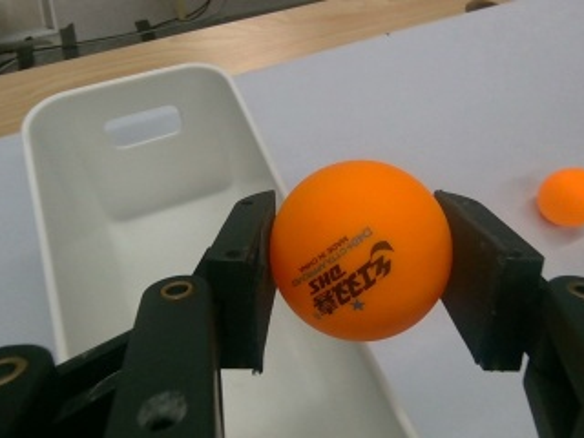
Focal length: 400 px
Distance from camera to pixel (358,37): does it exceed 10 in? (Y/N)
Y
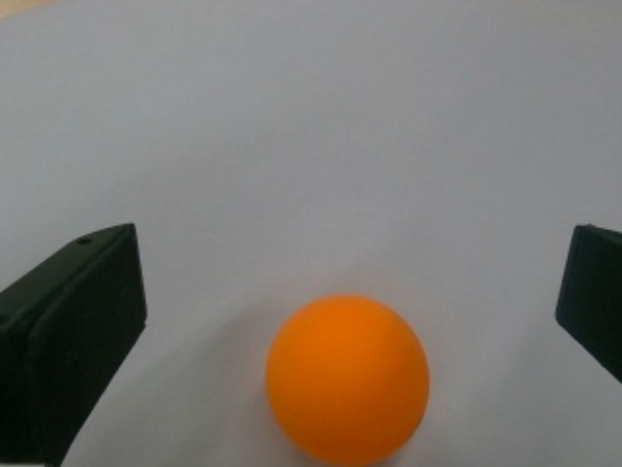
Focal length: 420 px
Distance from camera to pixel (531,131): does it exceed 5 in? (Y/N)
Y
